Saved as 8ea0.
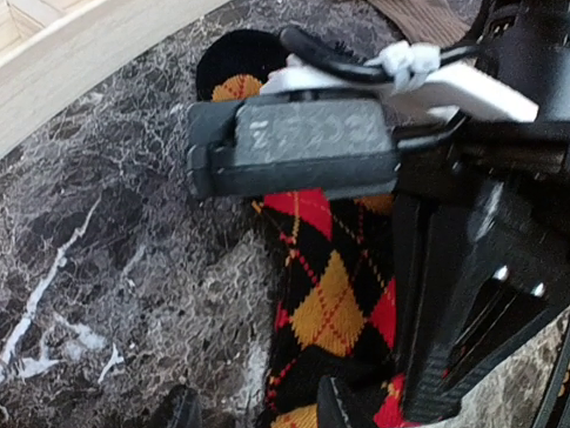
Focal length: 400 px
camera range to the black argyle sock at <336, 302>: 171 millimetres
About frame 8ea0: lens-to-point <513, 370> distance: 173 millimetres
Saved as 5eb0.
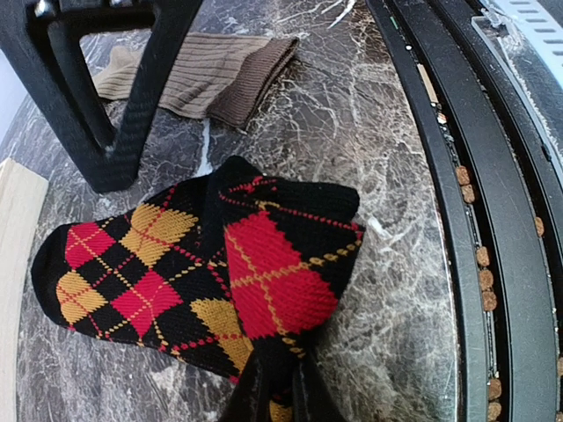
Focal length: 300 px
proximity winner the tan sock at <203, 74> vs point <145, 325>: Point <145, 325>
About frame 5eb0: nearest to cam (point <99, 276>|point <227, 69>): Point <99, 276>
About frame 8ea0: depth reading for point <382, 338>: 164 millimetres
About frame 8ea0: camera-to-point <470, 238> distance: 101 millimetres
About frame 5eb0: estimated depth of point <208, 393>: 112 millimetres
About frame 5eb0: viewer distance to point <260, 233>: 82 millimetres
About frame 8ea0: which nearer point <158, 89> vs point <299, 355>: Point <299, 355>
